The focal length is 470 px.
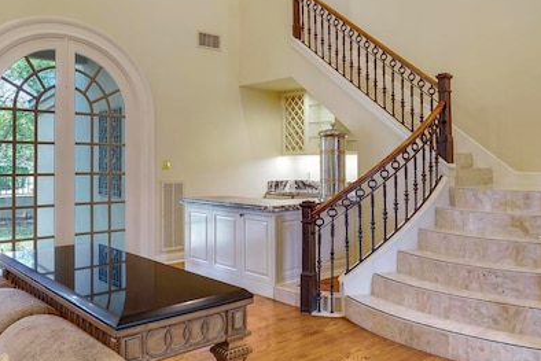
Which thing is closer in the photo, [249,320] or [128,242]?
[249,320]

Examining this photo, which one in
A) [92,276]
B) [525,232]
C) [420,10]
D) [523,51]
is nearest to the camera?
[92,276]

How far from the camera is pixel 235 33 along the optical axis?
7.04 m

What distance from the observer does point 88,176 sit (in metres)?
6.00

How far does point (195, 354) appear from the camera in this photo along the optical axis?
3.48m

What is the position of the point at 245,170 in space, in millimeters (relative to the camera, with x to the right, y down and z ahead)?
(-356, -154, 7190)

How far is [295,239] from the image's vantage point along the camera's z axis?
4.76 metres

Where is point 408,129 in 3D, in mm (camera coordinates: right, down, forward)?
(1490, -548, 4941)

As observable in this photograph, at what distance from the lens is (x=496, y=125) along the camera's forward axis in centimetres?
531

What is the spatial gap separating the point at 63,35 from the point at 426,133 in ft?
13.9

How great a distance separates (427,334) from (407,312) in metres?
0.32

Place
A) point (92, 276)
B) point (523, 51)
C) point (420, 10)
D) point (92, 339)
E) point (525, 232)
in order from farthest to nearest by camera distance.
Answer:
point (420, 10) → point (523, 51) → point (525, 232) → point (92, 276) → point (92, 339)

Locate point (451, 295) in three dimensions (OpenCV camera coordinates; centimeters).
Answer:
(131, 83, 335)

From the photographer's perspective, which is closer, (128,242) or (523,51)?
(523,51)

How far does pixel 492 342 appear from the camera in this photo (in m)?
2.93

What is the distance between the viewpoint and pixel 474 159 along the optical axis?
536 centimetres

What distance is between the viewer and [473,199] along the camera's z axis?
13.9 ft

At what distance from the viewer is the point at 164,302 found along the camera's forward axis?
1835mm

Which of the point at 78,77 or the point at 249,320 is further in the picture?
the point at 78,77

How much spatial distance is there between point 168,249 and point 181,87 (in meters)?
2.18

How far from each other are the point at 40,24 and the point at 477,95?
5.12 metres

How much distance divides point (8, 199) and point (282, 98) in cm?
390

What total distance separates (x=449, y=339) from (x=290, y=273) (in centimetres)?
193
